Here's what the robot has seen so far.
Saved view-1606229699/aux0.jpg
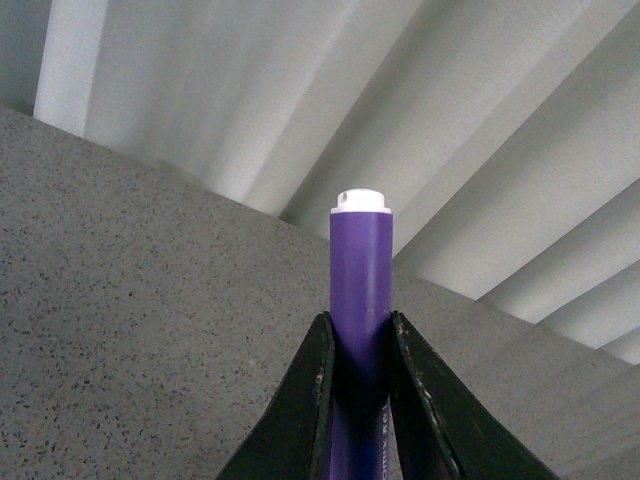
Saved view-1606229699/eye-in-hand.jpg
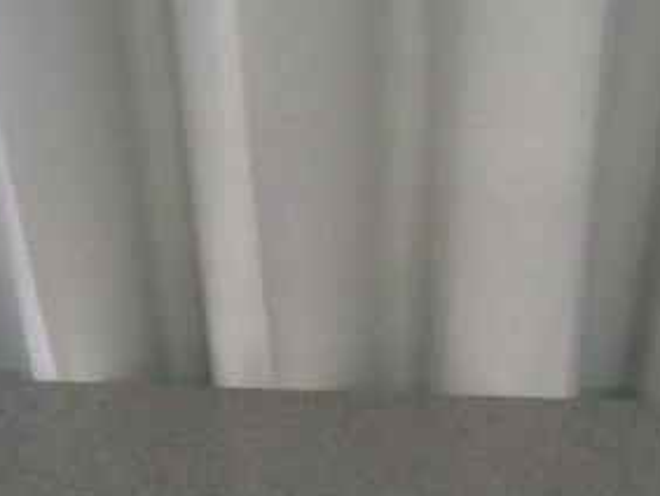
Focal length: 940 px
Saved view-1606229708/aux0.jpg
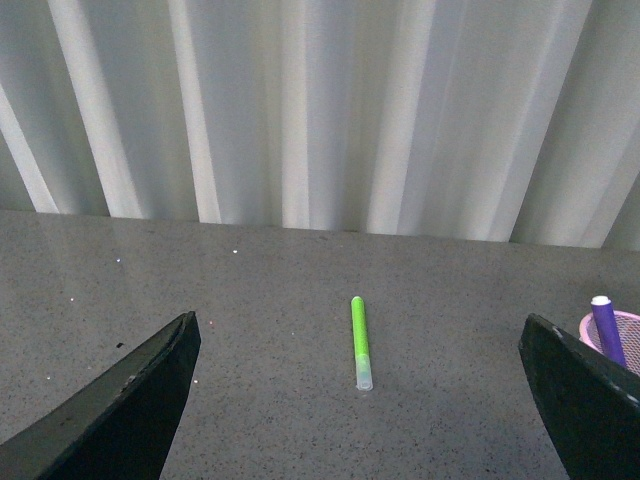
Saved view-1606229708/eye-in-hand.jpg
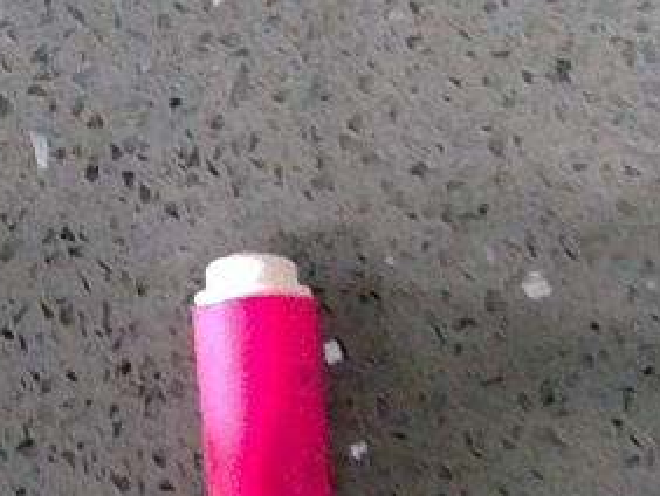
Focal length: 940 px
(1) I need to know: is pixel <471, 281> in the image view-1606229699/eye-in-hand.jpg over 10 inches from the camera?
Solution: yes
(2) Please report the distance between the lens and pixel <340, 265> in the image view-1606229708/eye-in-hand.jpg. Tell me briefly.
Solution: About 5.0 inches from the camera.
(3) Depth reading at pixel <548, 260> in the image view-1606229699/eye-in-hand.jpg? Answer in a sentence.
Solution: It's about 23.4 inches away.
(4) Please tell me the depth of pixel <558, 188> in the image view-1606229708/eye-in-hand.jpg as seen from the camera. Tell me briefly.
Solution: Looks like 4.9 inches.
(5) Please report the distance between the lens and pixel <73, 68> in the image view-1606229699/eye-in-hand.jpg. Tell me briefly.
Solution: Estimated at 22.6 inches.
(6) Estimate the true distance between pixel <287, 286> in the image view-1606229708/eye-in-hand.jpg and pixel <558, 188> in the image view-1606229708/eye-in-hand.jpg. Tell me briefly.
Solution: Approximately 1.5 inches.
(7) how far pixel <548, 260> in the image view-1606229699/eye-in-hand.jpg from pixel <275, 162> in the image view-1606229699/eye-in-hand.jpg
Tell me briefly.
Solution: roughly 7.2 inches
